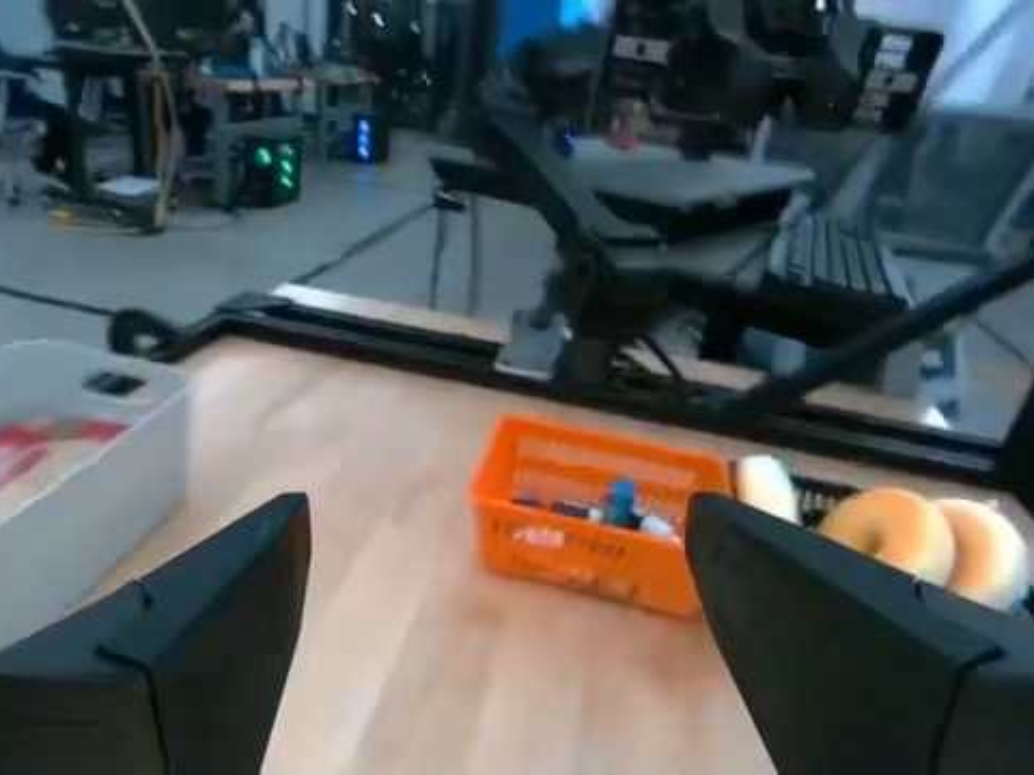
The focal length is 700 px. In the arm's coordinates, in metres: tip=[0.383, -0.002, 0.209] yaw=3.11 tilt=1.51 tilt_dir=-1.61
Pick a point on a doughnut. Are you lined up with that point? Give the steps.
Doughnut: at (763, 485)
Spot straight below the gripper: below the picture
Error right in the picture ≈ 0.191 m
Error up in the picture ≈ 0.249 m
Picture right, in the arm's axes = (cos(yaw), sin(yaw)) = (cos(3.11), sin(3.11)) = (-1.000, 0.032)
Picture up, in the arm's axes = (-sin(yaw), cos(yaw)) = (-0.032, -1.000)
Move = error right × picture right + error up × picture up = 0.191 × (-1.000, 0.032) + 0.249 × (-0.032, -1.000) = (-0.199, -0.243) m
Target = tip + move = (0.383, -0.002) + (-0.199, -0.243) = (0.184, -0.245) m
Distance to move = √((-0.199)² + (-0.243)²) = 0.314 m
Lined up (within 0.02 m)? 0.314 ≥ 0.02, so no
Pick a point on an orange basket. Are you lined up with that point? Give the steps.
Orange basket: at (548, 463)
Spot straight below the gripper: below the picture
Error right in the picture ≈ 0.088 m
Error up in the picture ≈ 0.336 m
Picture right, in the arm's axes = (cos(yaw), sin(yaw)) = (cos(3.11), sin(3.11)) = (-1.000, 0.032)
Picture up, in the arm's axes = (-sin(yaw), cos(yaw)) = (-0.032, -1.000)
Move = error right × picture right + error up × picture up = 0.088 × (-1.000, 0.032) + 0.336 × (-0.032, -1.000) = (-0.099, -0.333) m
Target = tip + move = (0.383, -0.002) + (-0.099, -0.333) = (0.284, -0.335) m
Distance to move = √((-0.099)² + (-0.333)²) = 0.347 m
Lined up (within 0.02 m)? 0.347 ≥ 0.02, so no
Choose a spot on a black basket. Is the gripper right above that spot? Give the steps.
Black basket: at (821, 496)
Spot straight below the gripper: below the picture
Error right in the picture ≈ 0.261 m
Error up in the picture ≈ 0.297 m
Picture right, in the arm's axes = (cos(yaw), sin(yaw)) = (cos(3.11), sin(3.11)) = (-1.000, 0.032)
Picture up, in the arm's axes = (-sin(yaw), cos(yaw)) = (-0.032, -1.000)
Move = error right × picture right + error up × picture up = 0.261 × (-1.000, 0.032) + 0.297 × (-0.032, -1.000) = (-0.271, -0.289) m
Target = tip + move = (0.383, -0.002) + (-0.271, -0.289) = (0.112, -0.291) m
Distance to move = √((-0.271)² + (-0.289)²) = 0.396 m
Lined up (within 0.02 m)? 0.396 ≥ 0.02, so no
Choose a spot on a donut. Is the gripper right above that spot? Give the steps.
Donut: at (884, 524)
Spot straight below the gripper: below the picture
Error right in the picture ≈ 0.264 m
Error up in the picture ≈ 0.241 m
Picture right, in the arm's axes = (cos(yaw), sin(yaw)) = (cos(3.11), sin(3.11)) = (-1.000, 0.032)
Picture up, in the arm's axes = (-sin(yaw), cos(yaw)) = (-0.032, -1.000)
Move = error right × picture right + error up × picture up = 0.264 × (-1.000, 0.032) + 0.241 × (-0.032, -1.000) = (-0.272, -0.233) m
Target = tip + move = (0.383, -0.002) + (-0.272, -0.233) = (0.111, -0.235) m
Distance to move = √((-0.272)² + (-0.233)²) = 0.358 m
Lined up (within 0.02 m)? 0.358 ≥ 0.02, so no
